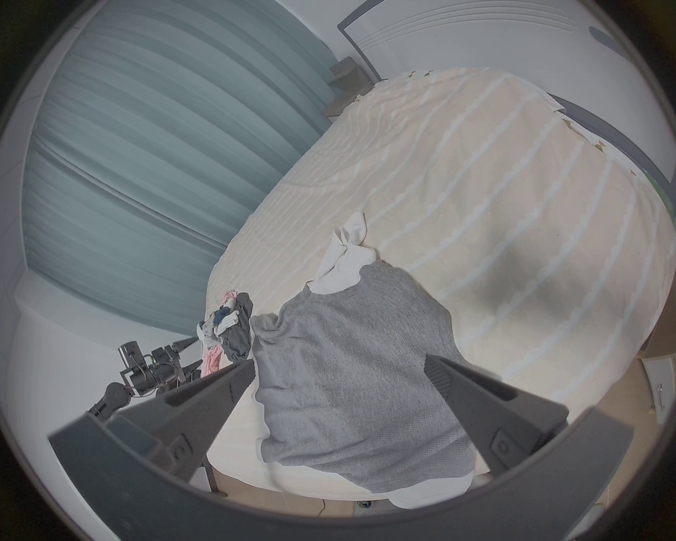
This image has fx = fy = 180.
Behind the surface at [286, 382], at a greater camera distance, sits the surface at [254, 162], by 75.8 cm.
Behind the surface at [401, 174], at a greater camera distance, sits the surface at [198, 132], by 45.3 cm.
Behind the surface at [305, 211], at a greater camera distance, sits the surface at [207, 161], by 32.3 cm.
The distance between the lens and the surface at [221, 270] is 122.0 cm.
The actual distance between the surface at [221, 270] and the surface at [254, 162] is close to 84.5 cm.
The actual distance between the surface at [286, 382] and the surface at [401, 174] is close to 58.5 cm.
